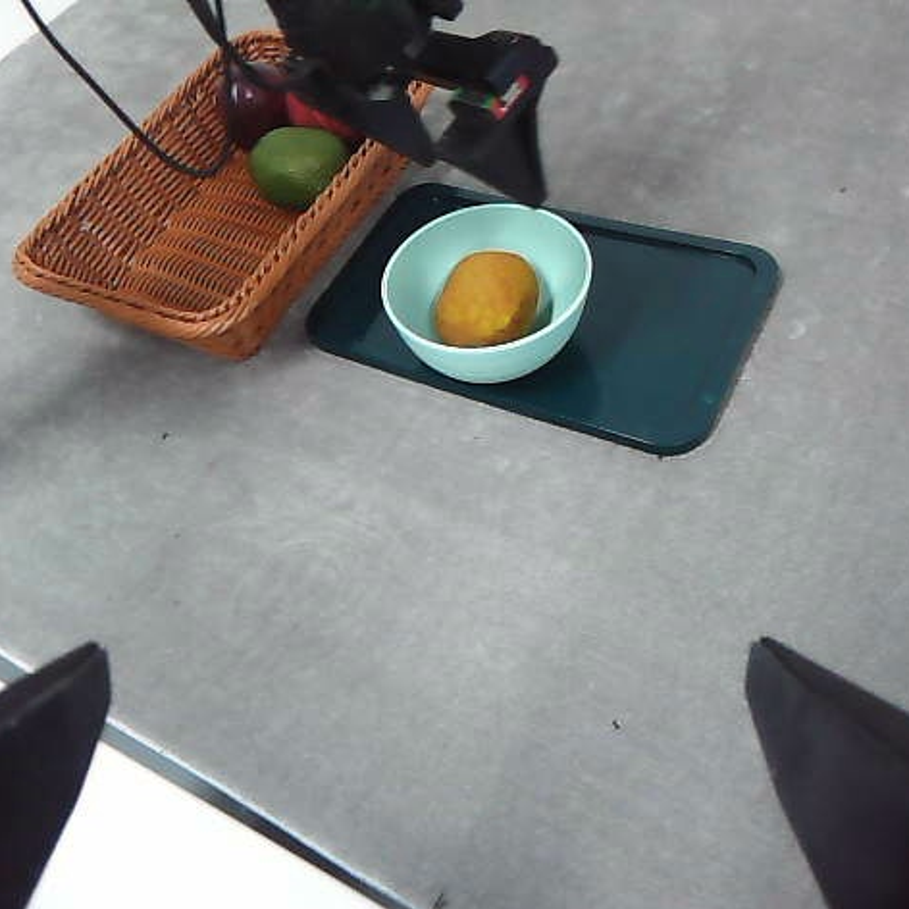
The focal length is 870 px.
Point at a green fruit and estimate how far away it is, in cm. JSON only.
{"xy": [293, 162], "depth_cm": 59.0}
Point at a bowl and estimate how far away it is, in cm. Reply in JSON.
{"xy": [538, 235], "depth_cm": 51.8}
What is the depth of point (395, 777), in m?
0.398
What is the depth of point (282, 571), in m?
0.471
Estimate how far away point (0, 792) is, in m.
0.097
